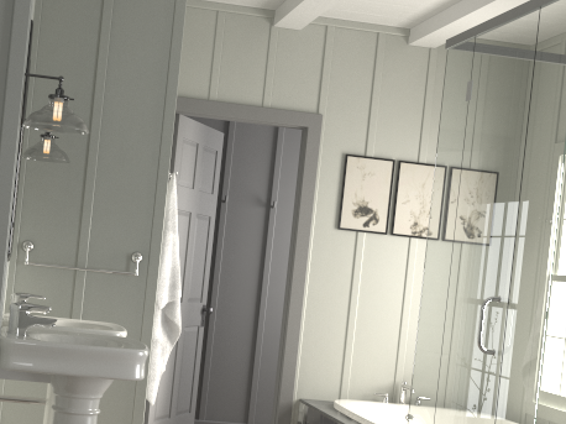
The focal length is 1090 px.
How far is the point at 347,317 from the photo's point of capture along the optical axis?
6751 millimetres

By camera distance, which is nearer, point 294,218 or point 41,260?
point 41,260

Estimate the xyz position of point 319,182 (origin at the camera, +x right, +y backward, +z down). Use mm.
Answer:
(217, -6728, -178)

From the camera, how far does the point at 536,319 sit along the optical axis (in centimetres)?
398

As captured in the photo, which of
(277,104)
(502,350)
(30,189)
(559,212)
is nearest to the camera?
(559,212)

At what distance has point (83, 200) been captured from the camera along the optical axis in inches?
211

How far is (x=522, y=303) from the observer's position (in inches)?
162

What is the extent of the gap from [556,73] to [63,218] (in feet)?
8.11

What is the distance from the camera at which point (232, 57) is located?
21.7ft

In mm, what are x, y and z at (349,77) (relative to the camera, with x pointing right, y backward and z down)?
(395, -6792, -816)

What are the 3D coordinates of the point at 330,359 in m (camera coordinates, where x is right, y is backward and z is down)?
(0.29, -6.72, 0.90)

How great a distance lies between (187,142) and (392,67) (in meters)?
1.34

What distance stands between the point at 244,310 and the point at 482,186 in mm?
3615

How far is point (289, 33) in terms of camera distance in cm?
671

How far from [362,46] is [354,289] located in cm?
148

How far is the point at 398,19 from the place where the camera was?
666 cm

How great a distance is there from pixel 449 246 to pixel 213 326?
3.32 meters

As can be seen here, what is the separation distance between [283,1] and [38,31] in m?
1.68

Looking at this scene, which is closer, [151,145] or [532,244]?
[532,244]

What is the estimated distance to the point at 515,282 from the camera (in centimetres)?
418

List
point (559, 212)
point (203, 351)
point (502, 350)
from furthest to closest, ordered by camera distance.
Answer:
1. point (203, 351)
2. point (502, 350)
3. point (559, 212)

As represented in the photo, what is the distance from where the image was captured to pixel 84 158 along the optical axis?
5381 mm

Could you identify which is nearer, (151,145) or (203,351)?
(151,145)
